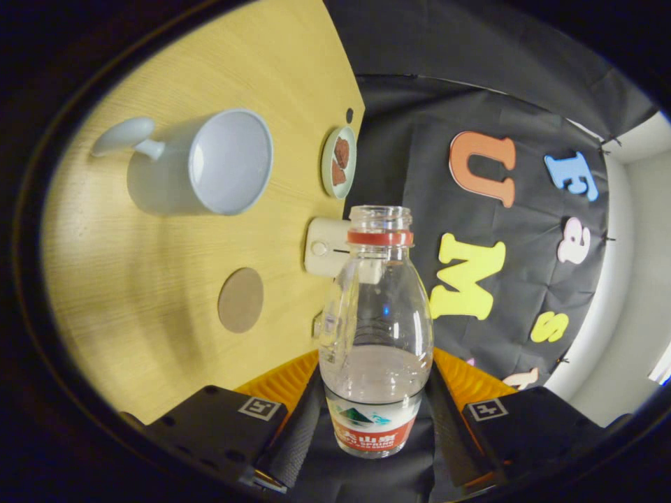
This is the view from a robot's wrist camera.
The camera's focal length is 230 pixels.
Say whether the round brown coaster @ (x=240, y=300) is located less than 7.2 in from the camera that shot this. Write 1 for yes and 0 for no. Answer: 0
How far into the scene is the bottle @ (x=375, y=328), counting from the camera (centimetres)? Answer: Its depth is about 9.2 cm.
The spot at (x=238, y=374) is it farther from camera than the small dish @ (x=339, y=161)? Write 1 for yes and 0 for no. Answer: 0
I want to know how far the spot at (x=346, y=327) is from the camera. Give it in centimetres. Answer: 9.6 cm from the camera.
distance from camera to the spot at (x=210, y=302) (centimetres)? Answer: Looks like 25.4 cm.
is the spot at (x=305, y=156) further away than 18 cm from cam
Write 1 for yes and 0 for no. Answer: 1
